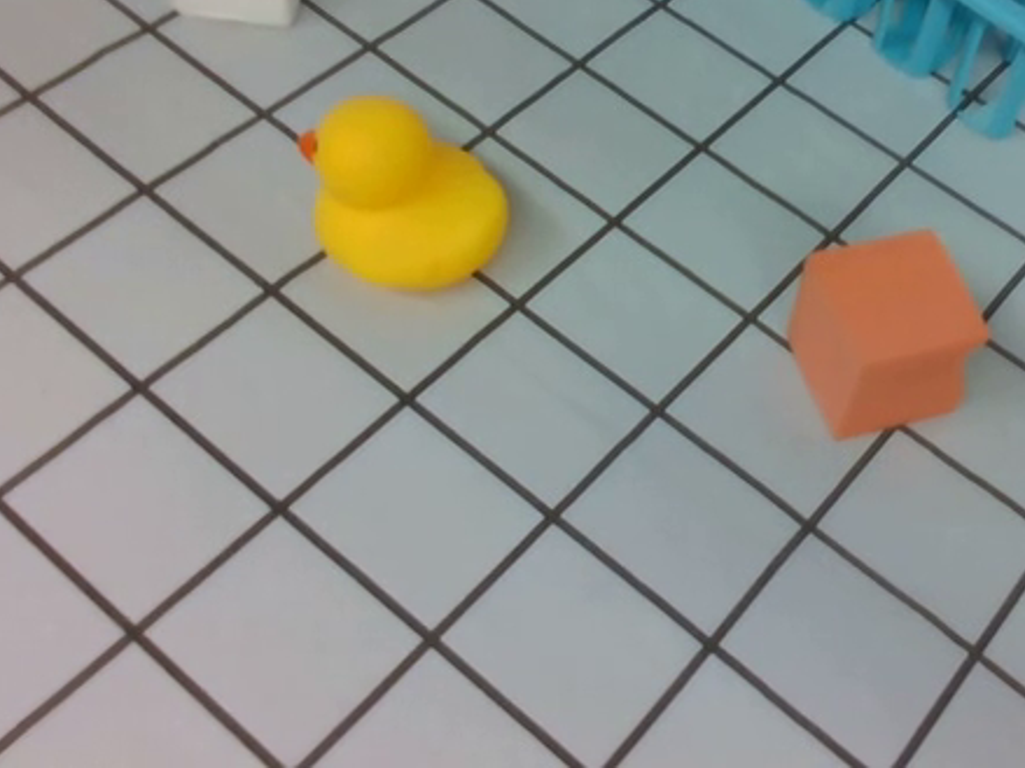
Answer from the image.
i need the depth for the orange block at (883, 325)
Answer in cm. Approx. 34.1 cm
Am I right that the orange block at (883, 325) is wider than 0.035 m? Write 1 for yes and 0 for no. 1
